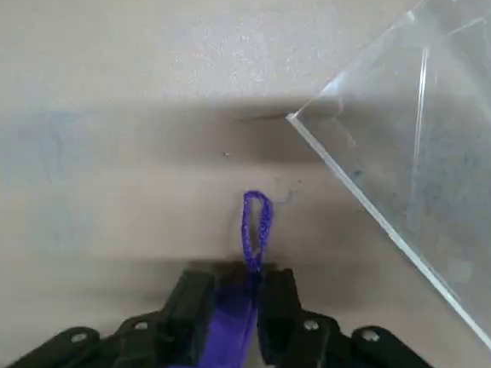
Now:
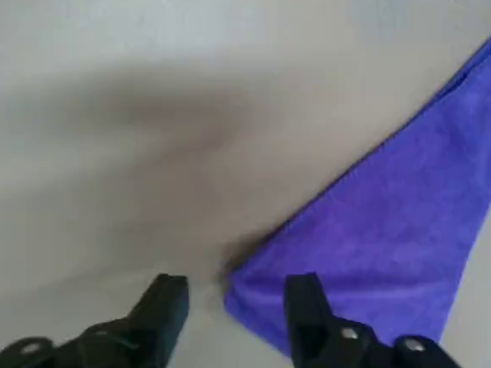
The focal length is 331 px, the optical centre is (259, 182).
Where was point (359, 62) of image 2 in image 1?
[39, 283]
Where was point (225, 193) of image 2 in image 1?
out of view
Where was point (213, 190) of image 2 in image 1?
out of view
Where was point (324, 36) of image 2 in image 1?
[0, 253]
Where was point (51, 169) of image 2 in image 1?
out of view
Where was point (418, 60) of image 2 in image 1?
[107, 297]
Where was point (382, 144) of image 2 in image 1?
hidden
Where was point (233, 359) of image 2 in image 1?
out of view
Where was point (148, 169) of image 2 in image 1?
out of view
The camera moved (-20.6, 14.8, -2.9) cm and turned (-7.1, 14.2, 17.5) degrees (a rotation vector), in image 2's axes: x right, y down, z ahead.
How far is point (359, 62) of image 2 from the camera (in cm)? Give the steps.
In image 1: (39, 283)
Lens distortion: small
Without the rotation = (39, 283) rotated by (7.1, -14.2, -17.5) degrees = (-43, 340)
Shift in x = -43 − 359 = -402 px
Pixels from centre = -43 − 259 = -302 px
Depth = (focal length × move right − pixels from centre × move ahead) ÷ shift = (331 × (-20.6) − (-302) × (-2.9)) ÷ (-402) = (-6818.6 − 875.8) ÷ (-402) = -7694.4 ÷ (-402) = 19.1 cm
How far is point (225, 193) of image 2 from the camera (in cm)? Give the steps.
In image 1: out of view, so can't triangulate
Depth ≈ 19.5 cm
